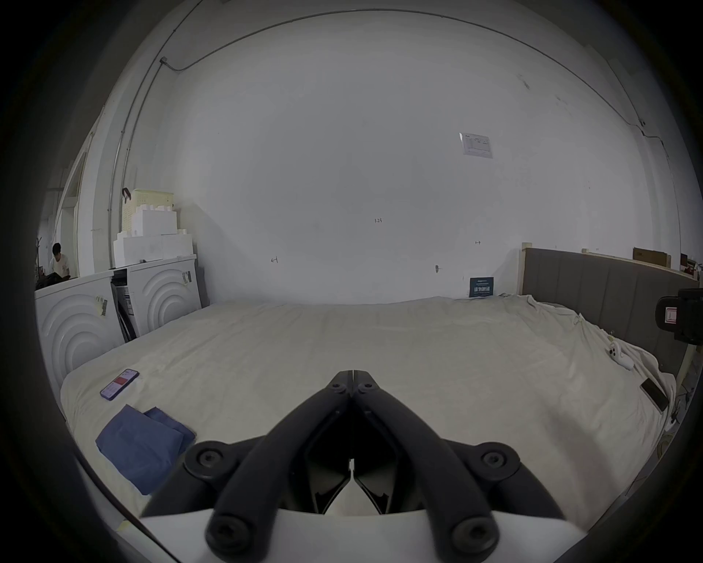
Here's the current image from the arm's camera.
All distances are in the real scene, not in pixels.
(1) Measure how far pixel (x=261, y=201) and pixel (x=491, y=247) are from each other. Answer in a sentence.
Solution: The segment joining pixel (x=261, y=201) and pixel (x=491, y=247) has a length of 1.457 metres.
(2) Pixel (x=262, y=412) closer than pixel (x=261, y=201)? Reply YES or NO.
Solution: YES.
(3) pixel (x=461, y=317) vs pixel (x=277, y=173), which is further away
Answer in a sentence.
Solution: Between pixel (x=461, y=317) and pixel (x=277, y=173), the object deeper in the scene is pixel (x=277, y=173).
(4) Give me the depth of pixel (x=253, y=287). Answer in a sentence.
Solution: The estimated depth of pixel (x=253, y=287) from the camera is 1.265 metres.
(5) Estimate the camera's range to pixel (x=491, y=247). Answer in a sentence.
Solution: In this image, the depth of pixel (x=491, y=247) is roughly 1.080 metres.
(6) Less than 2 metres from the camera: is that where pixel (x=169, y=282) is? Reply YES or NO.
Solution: YES.
